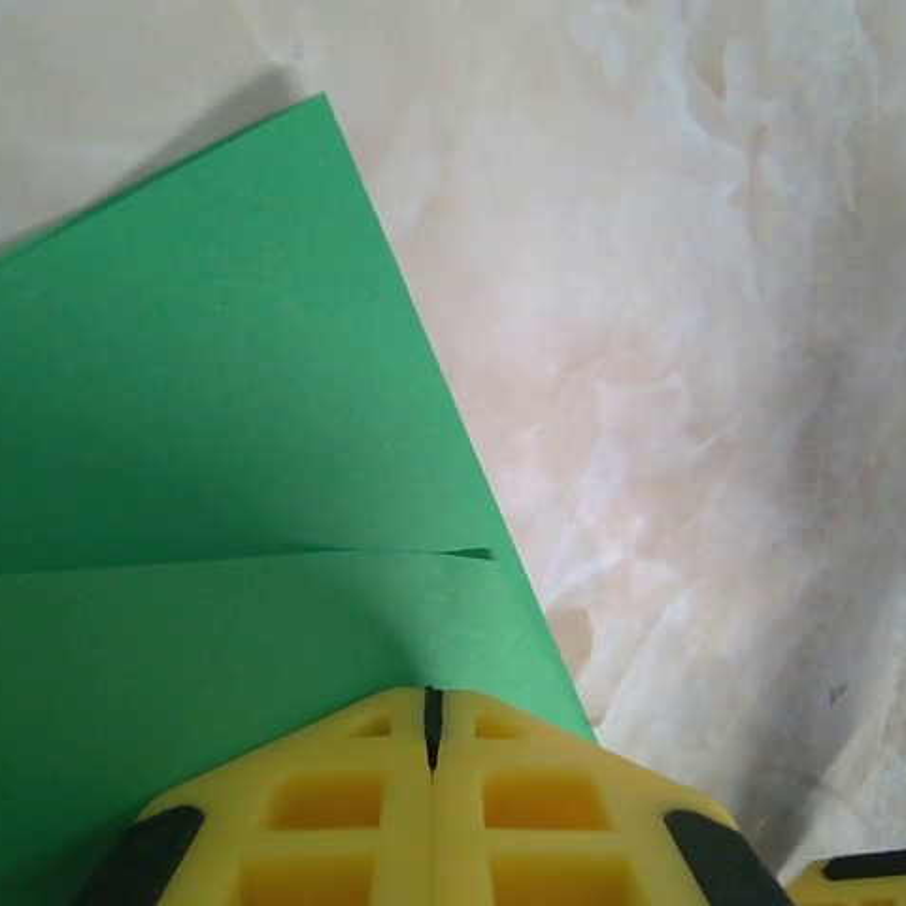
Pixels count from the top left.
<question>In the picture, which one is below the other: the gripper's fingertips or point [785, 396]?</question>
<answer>The gripper's fingertips appear below point [785, 396] in the picture.</answer>
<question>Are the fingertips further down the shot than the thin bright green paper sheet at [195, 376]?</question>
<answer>Yes.</answer>
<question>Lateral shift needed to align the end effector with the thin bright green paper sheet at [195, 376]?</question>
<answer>I'd say 2.2 cm left.</answer>
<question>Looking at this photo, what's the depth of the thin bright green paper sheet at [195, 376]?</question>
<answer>Close to 6.8 cm.</answer>
